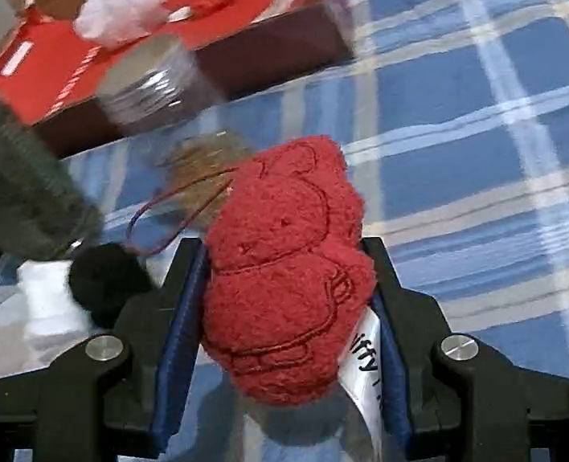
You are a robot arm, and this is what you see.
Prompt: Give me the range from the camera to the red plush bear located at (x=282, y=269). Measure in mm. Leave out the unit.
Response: 101

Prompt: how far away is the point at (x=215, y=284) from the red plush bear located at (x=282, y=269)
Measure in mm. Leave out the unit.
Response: 16

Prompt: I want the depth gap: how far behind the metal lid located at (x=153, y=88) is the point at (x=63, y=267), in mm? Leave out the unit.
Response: 52

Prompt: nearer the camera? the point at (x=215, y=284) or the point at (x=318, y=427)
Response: point at (x=215, y=284)

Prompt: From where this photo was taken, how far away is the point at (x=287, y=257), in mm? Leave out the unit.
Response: 103

